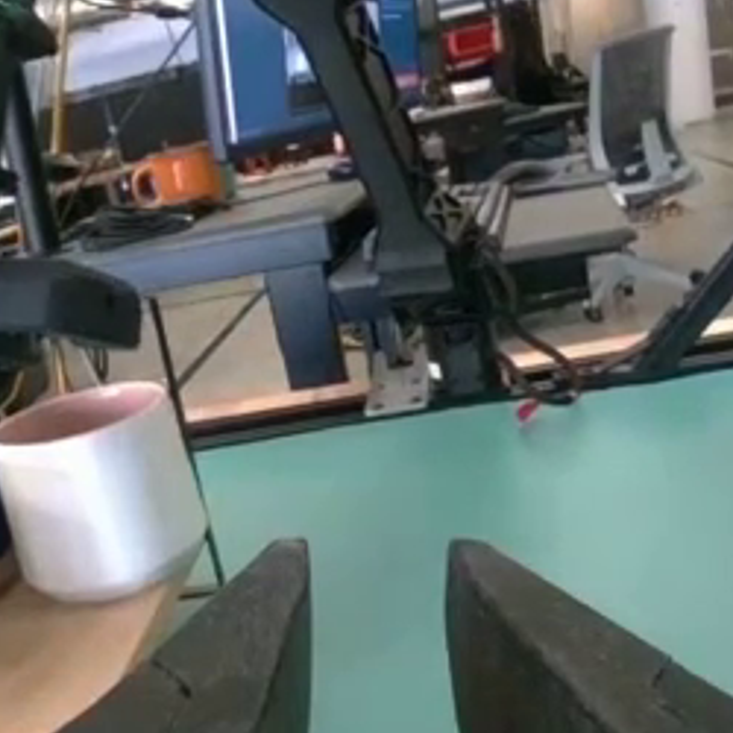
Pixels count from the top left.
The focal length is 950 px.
Measured across, the white mug near (x=98, y=488) comes to 0.09 m.
